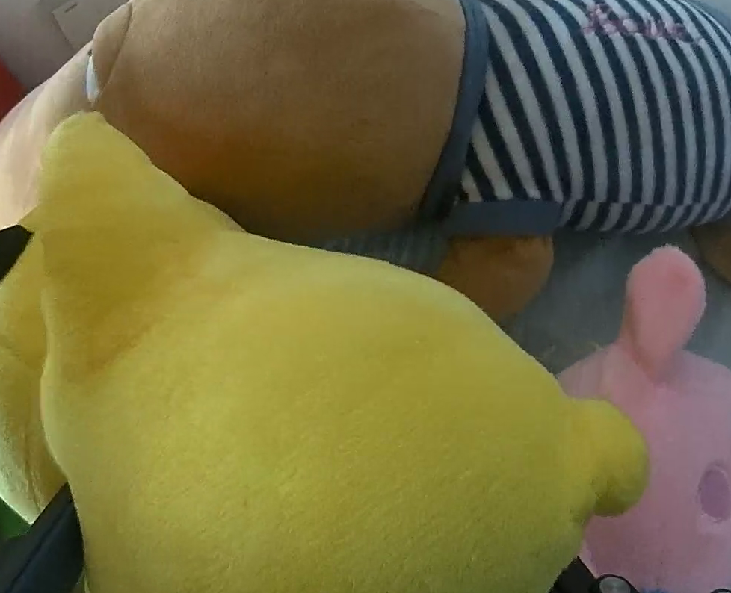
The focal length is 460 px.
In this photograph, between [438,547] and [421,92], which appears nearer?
[438,547]

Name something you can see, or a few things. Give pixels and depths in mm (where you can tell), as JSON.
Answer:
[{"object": "brown bear", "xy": [296, 70], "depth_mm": 134}, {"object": "yellow plush toy", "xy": [296, 482]}]

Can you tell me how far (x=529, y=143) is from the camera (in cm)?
15.7

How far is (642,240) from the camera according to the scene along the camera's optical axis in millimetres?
205

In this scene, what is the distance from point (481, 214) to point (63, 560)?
17.1 centimetres

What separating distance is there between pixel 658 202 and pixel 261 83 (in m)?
0.164

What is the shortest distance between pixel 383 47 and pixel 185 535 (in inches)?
5.79

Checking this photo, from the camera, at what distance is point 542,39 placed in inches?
5.64

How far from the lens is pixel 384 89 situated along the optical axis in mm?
142

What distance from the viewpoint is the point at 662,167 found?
6.05 inches

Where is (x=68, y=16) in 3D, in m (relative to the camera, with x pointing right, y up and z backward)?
(-0.185, 0.200, -0.221)

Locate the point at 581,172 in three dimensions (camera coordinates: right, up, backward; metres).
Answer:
(0.085, 0.050, -0.163)

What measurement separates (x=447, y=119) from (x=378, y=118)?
0.084ft

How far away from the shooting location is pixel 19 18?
0.708ft

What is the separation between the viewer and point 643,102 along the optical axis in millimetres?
141

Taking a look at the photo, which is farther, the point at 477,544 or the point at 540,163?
the point at 540,163

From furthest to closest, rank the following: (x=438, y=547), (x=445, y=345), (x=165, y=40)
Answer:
(x=165, y=40) > (x=445, y=345) > (x=438, y=547)

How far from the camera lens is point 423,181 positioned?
0.538 ft
